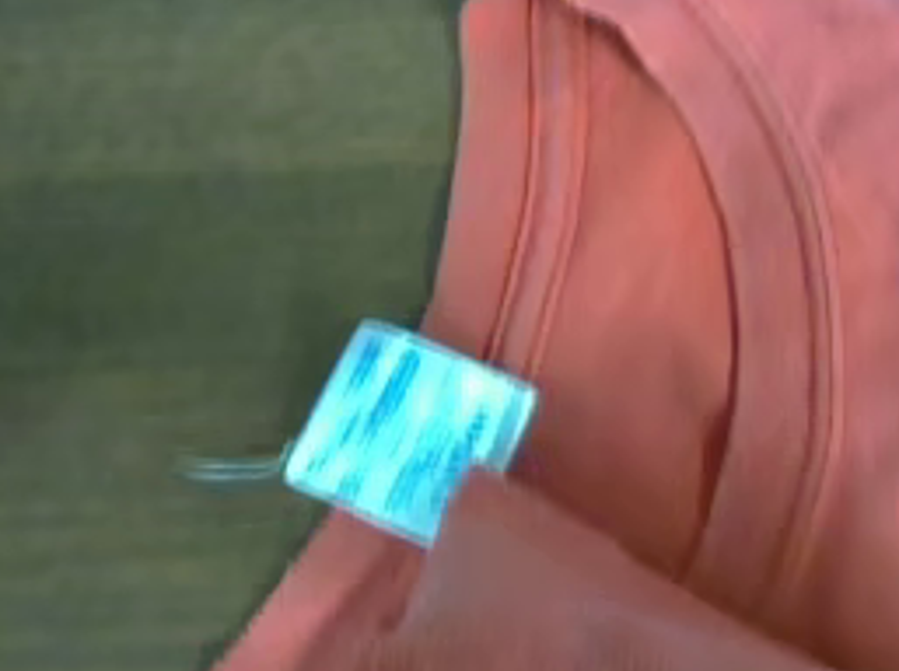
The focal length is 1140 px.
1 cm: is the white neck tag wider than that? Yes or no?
yes
